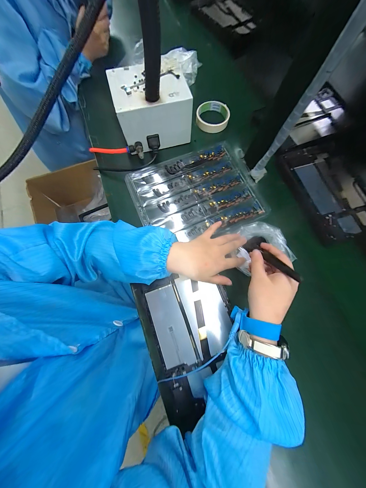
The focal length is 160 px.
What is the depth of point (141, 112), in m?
0.32
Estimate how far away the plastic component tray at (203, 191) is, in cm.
36.5
